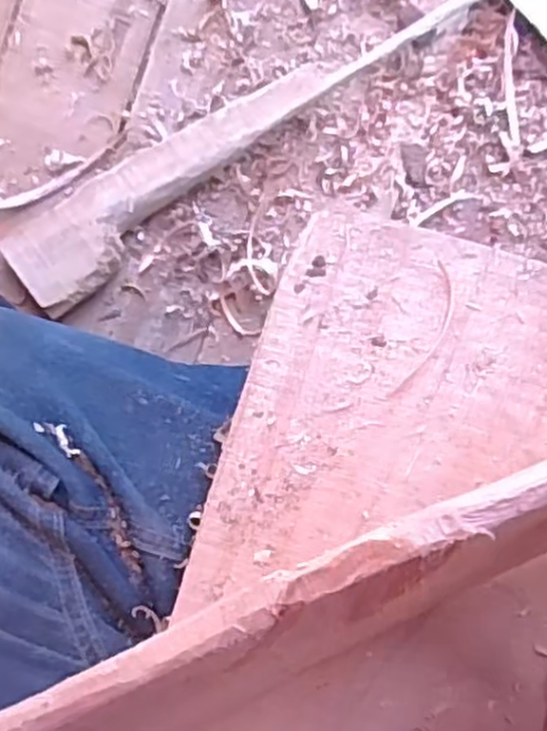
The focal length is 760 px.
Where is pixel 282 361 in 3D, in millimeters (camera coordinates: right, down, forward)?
(4, 0, 334)

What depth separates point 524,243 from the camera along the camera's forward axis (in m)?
0.51

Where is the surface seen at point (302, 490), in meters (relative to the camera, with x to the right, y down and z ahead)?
(0.013, 0.055, 0.322)

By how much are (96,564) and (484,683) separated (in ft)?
0.56

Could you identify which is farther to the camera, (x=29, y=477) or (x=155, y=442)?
(x=155, y=442)

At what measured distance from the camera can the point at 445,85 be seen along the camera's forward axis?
50.3 cm

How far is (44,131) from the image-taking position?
0.52m

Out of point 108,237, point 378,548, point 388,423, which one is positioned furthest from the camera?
point 108,237

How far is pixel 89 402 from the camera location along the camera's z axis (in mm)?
325

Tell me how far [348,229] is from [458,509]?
0.590 ft

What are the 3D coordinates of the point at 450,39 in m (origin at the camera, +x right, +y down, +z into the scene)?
(0.112, -0.199, 0.503)

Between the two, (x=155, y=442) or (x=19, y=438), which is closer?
(x=19, y=438)

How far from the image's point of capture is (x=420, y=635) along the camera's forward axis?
30.4 cm

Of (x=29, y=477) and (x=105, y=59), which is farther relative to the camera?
(x=105, y=59)

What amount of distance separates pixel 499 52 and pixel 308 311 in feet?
0.87

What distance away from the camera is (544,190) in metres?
0.51

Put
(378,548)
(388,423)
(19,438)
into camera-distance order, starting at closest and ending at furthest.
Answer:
(378,548)
(19,438)
(388,423)

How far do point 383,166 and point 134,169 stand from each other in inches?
6.12

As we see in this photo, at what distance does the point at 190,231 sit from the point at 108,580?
0.858 feet

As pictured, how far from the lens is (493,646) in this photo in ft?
0.99

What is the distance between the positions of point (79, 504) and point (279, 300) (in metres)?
0.12

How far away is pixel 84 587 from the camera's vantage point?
31.1 cm

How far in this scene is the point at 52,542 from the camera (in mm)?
303
